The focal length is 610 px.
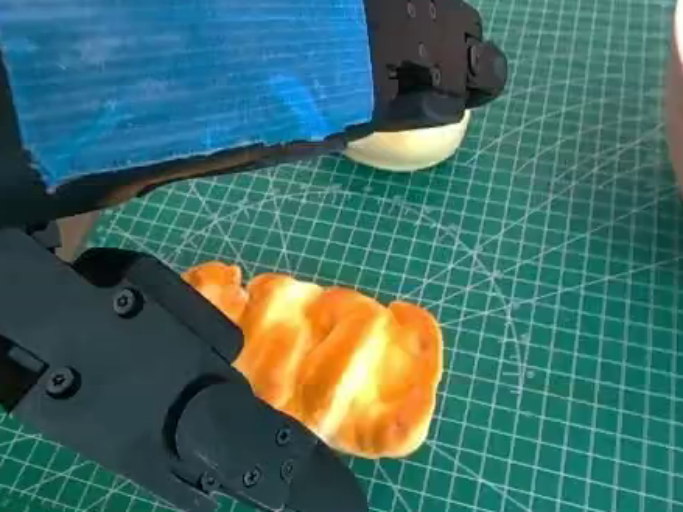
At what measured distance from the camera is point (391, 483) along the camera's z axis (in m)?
0.233

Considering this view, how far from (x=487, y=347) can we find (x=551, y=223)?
0.071 m

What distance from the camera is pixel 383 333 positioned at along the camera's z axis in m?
0.221

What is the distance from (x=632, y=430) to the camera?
232mm

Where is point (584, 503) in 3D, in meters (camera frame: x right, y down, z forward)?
(0.090, 0.091, 0.221)

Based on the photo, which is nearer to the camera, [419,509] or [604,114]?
[419,509]

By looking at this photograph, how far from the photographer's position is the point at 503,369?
250mm

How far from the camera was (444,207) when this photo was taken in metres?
0.293

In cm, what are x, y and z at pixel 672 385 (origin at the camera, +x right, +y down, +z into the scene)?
(13.4, 5.2, 23.8)

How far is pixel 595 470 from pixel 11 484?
0.227 meters

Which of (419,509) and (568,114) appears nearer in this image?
(419,509)

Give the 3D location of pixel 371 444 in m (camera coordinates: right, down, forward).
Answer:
(0.010, 0.064, 0.209)

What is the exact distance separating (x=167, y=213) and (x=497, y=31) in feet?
0.705

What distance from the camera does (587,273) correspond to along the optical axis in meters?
0.268

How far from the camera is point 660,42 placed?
334 mm

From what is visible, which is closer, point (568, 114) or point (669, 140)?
point (669, 140)

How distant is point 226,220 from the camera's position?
303 millimetres

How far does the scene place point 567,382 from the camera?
244 mm

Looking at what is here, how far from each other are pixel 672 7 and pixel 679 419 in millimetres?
252

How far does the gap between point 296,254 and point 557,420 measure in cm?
13.5

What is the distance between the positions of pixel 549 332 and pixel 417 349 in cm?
7.1
